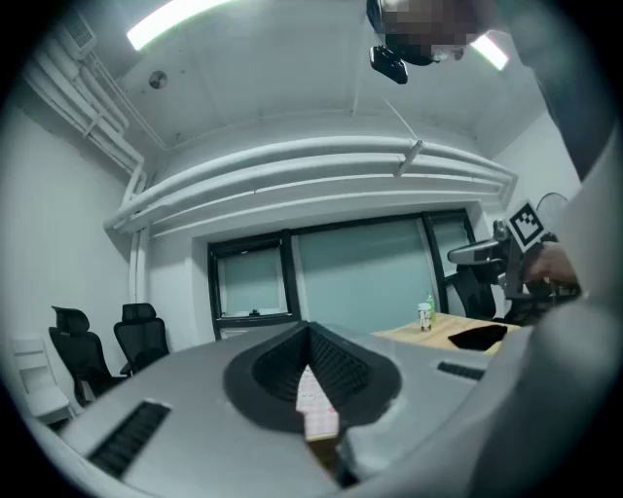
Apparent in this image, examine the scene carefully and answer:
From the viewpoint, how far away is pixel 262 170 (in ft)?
3.137

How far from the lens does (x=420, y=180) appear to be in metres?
1.273

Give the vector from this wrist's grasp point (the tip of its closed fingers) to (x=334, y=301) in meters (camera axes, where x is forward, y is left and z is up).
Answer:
(1.318, -0.231, -0.477)

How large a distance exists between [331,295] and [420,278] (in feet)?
3.476

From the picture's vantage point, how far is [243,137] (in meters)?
1.362

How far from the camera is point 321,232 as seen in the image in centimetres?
157.9

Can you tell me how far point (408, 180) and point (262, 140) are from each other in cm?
160.7

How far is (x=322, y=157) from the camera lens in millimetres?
977

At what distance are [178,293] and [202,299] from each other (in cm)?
25.0

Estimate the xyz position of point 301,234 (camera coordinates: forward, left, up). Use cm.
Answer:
(156.3, 10.1, 14.9)

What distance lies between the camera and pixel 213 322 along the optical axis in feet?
4.203

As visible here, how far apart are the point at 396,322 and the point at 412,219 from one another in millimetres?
1229

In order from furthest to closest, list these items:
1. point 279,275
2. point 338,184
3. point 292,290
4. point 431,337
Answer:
1. point 279,275
2. point 292,290
3. point 338,184
4. point 431,337

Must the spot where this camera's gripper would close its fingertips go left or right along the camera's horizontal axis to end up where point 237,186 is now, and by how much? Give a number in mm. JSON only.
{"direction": "left", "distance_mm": 556}

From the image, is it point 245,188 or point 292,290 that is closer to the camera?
point 245,188

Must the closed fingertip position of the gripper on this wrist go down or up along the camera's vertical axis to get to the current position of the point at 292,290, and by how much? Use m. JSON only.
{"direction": "down", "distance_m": 0.342}

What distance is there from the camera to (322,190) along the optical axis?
1.271 m

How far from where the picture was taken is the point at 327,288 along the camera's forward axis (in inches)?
57.33

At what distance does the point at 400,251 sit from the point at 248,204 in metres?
1.673

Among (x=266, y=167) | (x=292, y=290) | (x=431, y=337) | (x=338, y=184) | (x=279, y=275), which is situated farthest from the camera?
(x=279, y=275)

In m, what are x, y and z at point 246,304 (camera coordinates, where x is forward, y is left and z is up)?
(1.428, 0.676, -0.596)

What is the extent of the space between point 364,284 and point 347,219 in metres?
0.708

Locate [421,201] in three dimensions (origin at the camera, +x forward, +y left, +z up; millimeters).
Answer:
(1301, -1165, 498)

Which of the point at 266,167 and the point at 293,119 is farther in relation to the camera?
the point at 293,119

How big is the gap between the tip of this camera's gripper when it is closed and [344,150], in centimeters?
100.7

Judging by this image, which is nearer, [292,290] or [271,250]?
[292,290]

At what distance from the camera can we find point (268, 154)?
77.9 cm
